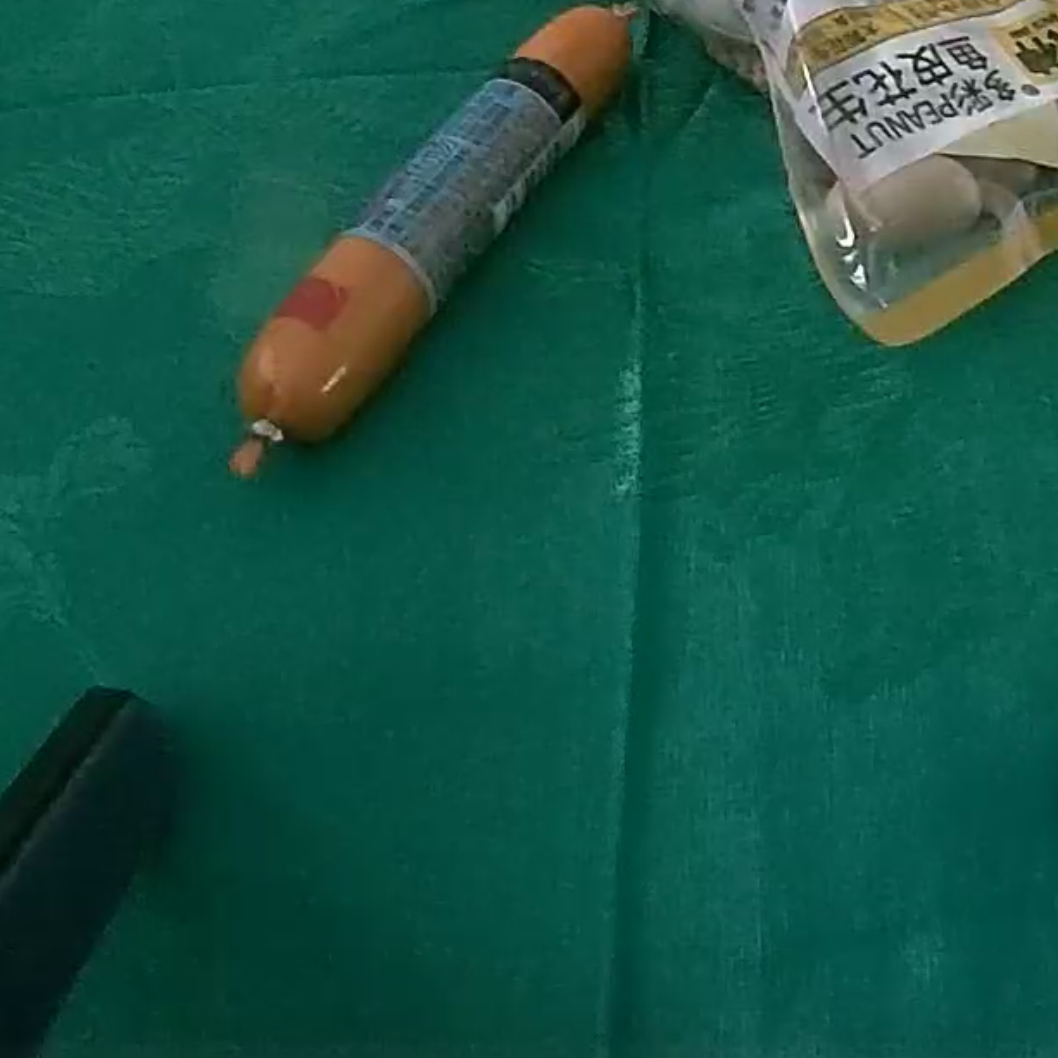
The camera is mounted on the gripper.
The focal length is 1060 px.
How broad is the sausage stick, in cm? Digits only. 1.6
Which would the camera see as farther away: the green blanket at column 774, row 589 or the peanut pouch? peanut pouch
